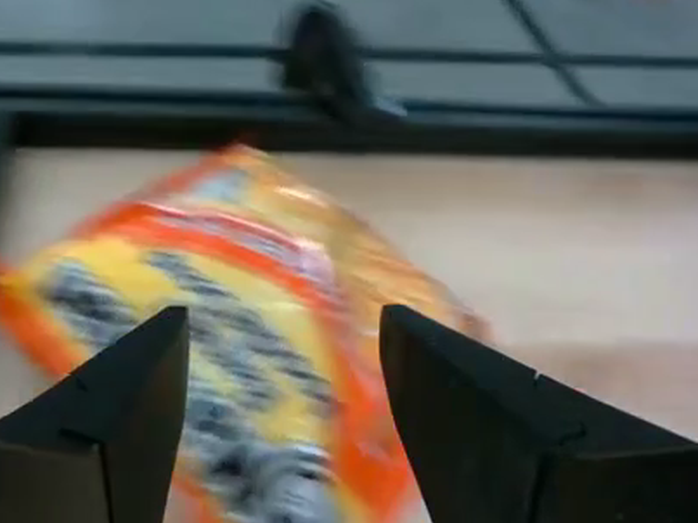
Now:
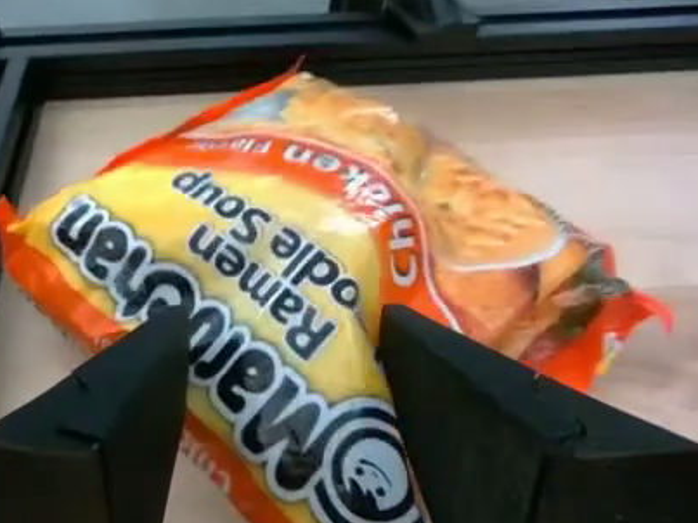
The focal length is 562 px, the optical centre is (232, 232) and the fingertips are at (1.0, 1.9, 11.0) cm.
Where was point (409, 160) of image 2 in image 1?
[337, 240]
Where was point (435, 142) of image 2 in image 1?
[357, 224]
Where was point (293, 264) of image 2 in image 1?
[246, 336]
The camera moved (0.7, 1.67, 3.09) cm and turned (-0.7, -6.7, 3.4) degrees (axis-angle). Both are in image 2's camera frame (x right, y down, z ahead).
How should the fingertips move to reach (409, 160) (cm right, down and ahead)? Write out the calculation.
Same point in image 1: (337, 240)
Lens distortion: small
With the camera's turn undone = (337, 240) rotated by (0.7, 6.7, -3.4) degrees = (407, 225)
Disparity in y = 225 - 160 = 65 px
Pixels from centre = 225 - 232 = -7 px
Depth = (focal length * move down - pixels from centre * move ahead) / disparity = (562 * 1.67 - (-7) * 3.09) / 65 = (938.54 - (-21.63)) / 65 = 960.17 / 65 = 14.8 cm
Right of the camera = (x - centre x) * depth / focal length = (409 - 232) * 14.8 / 562 = 4.7 cm
Down from the camera = (y - centre y) * depth / focal length = (160 - 232) * 14.8 / 562 = -1.9 cm
Offset = (right, down, depth) - fingertips = (4.7, -1.9, 14.8) - (1.0, 1.9, 11.0) = (3.7, -3.8, 3.8) cm
Between the fingers? no
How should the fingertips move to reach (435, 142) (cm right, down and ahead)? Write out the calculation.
Same point in image 1: (357, 224)
Lens distortion: small
With the camera's turn undone = (357, 224) rotated by (0.7, 6.7, -3.4) degrees = (427, 207)
Disparity in y = 207 - 142 = 65 px
Pixels from centre = 207 - 232 = -25 px
Depth = (focal length * move down - pixels from centre * move ahead) / disparity = (562 * 1.67 - (-25) * 3.09) / 65 = (938.54 - (-77.25)) / 65 = 1015.79 / 65 = 15.6 cm
Right of the camera = (x - centre x) * depth / focal length = (435 - 232) * 15.6 / 562 = 5.6 cm
Down from the camera = (y - centre y) * depth / focal length = (142 - 232) * 15.6 / 562 = -2.5 cm
Offset = (right, down, depth) - fingertips = (5.6, -2.5, 15.6) - (1.0, 1.9, 11.0) = (4.6, -4.4, 4.6) cm
Between the fingers? no
